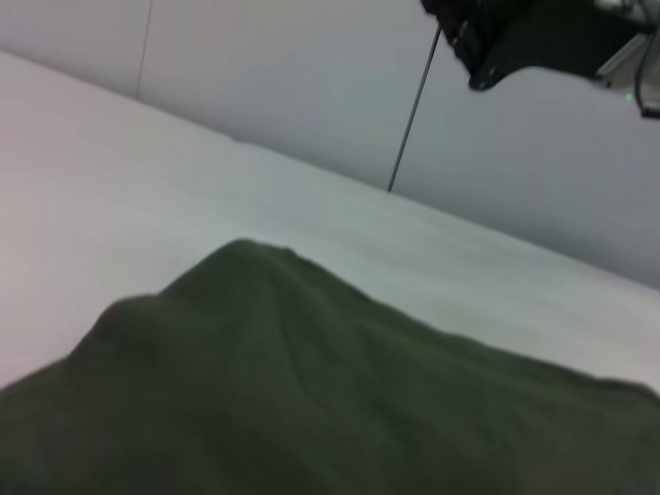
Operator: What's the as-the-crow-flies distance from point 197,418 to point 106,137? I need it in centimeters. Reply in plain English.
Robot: The estimated distance from point 106,137 to point 197,418 is 48.6cm.
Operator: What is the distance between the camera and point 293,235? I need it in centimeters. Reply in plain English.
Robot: The distance from the camera to point 293,235 is 52.4cm.
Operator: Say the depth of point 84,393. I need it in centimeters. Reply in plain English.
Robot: The camera sees point 84,393 at a depth of 23.9cm.
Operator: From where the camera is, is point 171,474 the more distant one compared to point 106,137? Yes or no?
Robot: No.
